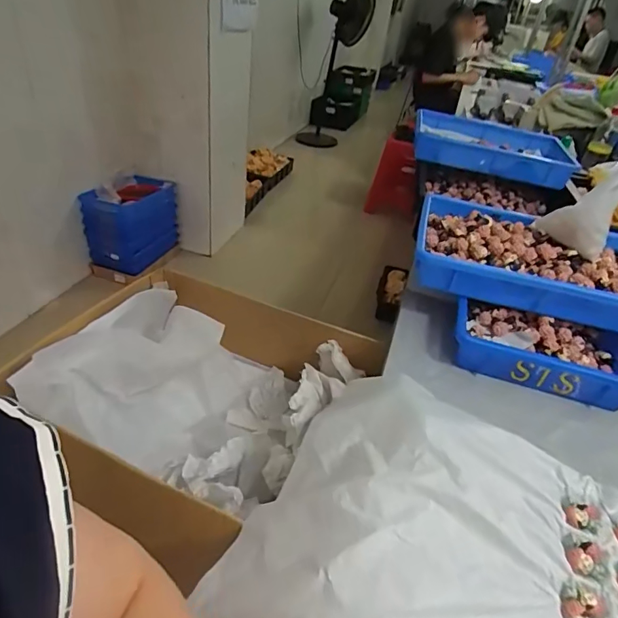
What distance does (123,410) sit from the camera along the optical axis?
0.74 m

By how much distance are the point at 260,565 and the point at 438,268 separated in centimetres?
44.6

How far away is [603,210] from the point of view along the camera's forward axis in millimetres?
668

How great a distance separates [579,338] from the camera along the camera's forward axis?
2.143 feet

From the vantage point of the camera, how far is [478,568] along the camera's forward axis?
390 millimetres

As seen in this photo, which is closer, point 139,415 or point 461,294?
point 461,294

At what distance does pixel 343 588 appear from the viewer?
14.22 inches

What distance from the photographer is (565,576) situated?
398 millimetres

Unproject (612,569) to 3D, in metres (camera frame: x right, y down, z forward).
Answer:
(0.272, 0.234, 0.408)

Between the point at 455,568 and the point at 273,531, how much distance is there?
167 millimetres

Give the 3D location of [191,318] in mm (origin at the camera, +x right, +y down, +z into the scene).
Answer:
(-205, 17, 771)

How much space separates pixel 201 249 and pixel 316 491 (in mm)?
2317

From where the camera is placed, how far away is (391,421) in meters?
0.51

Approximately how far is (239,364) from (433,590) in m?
0.59

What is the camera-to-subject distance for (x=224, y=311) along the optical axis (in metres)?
0.87

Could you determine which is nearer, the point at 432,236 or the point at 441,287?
the point at 441,287

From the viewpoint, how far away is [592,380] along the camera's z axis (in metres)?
0.59

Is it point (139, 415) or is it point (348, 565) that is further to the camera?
point (139, 415)

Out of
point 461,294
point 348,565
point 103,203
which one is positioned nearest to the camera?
point 348,565

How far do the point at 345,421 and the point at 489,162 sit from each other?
2.610 ft

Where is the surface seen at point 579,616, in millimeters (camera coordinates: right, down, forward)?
(223, 253, 373)

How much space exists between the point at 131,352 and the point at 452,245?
536 millimetres

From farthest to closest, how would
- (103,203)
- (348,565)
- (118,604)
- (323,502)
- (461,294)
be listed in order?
(103,203) → (461,294) → (323,502) → (348,565) → (118,604)
